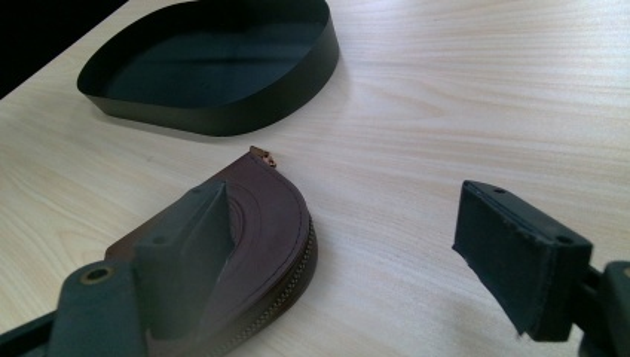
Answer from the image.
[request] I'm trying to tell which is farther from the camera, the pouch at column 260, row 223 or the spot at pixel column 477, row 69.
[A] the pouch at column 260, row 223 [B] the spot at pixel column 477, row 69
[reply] [B] the spot at pixel column 477, row 69
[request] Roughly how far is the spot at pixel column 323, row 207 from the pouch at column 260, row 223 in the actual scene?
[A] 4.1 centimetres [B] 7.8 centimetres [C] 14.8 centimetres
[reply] [A] 4.1 centimetres
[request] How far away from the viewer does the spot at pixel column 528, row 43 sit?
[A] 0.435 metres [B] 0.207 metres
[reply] [B] 0.207 metres
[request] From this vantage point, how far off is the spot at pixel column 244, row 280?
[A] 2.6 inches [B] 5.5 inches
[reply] [B] 5.5 inches
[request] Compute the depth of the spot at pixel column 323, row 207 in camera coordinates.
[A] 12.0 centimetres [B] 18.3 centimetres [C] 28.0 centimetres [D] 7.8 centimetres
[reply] [B] 18.3 centimetres
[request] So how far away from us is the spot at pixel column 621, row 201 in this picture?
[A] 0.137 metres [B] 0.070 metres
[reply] [A] 0.137 metres
